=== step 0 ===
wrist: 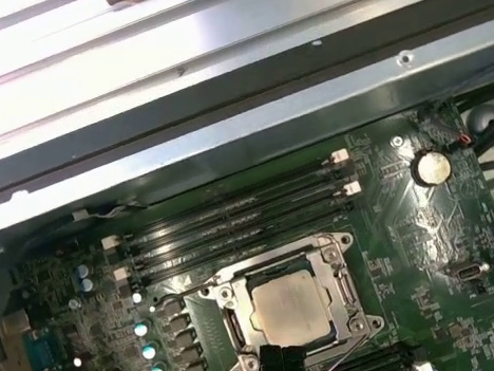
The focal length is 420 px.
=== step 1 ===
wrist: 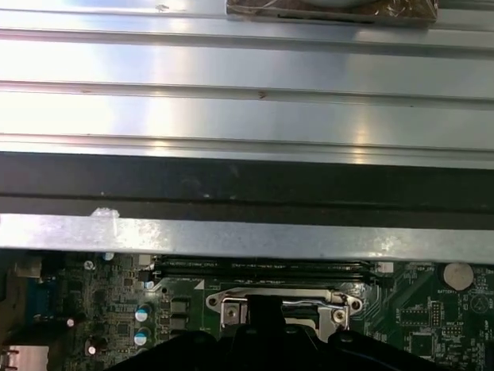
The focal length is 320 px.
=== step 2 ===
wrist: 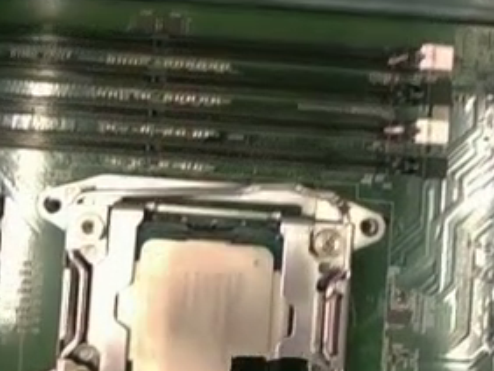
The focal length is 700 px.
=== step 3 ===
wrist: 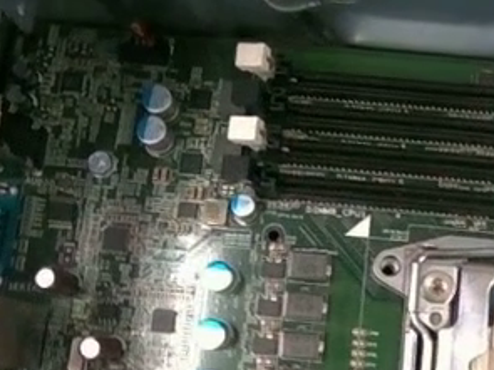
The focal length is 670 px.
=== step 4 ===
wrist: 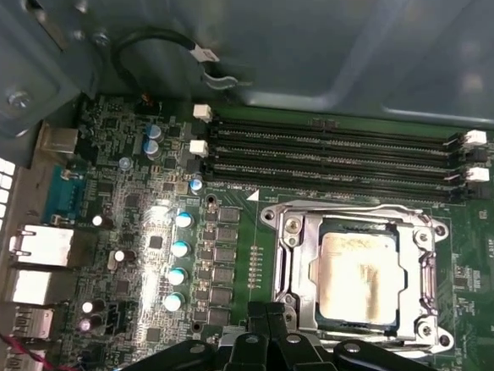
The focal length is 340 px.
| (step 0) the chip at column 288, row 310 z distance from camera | 25.2 centimeters. |
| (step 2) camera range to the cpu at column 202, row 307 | 20.1 centimeters. |
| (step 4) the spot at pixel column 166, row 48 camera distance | 15.2 centimeters. |
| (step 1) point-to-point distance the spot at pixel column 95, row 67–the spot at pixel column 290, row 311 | 22.5 centimeters. |
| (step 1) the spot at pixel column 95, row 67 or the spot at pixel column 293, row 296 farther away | The spot at pixel column 95, row 67. |
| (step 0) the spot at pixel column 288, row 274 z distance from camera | 25.6 centimeters. |
